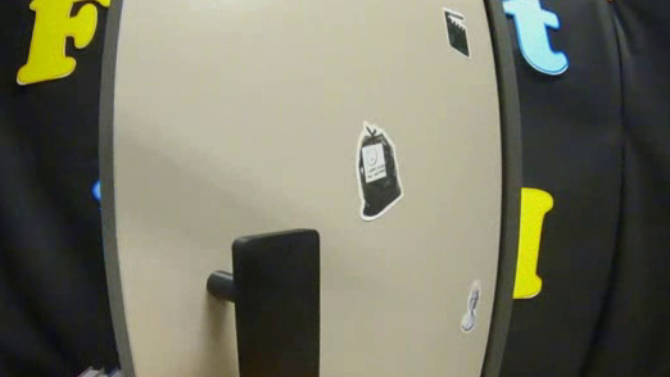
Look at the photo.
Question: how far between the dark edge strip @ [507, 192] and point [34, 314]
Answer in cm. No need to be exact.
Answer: About 105cm apart.

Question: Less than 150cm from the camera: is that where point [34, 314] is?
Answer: yes

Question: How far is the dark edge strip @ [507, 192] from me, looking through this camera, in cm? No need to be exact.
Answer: It's roughly 37cm from the lens.

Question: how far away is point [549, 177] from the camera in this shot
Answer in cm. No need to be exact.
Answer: Around 95cm.

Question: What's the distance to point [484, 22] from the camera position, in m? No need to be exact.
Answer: Estimated at 0.36m.

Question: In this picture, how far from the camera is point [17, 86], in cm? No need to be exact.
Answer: Its depth is about 81cm.

